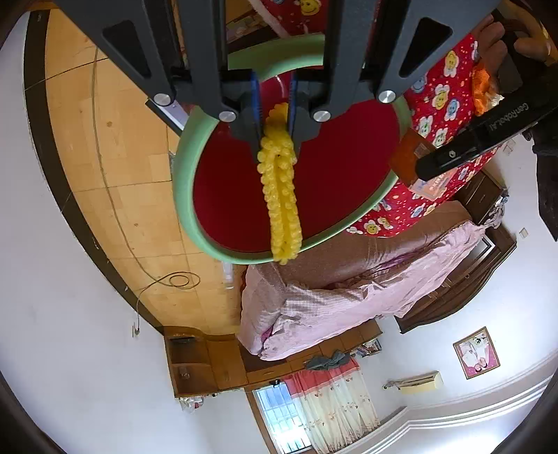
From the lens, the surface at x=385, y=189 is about 9.8 inches away.
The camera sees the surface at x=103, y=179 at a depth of 24.8 inches.
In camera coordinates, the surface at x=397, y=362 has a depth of 97.3 inches.
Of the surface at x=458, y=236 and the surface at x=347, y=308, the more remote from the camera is the surface at x=458, y=236.
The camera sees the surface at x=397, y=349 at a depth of 99.7 inches.
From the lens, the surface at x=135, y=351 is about 38.0 inches away.
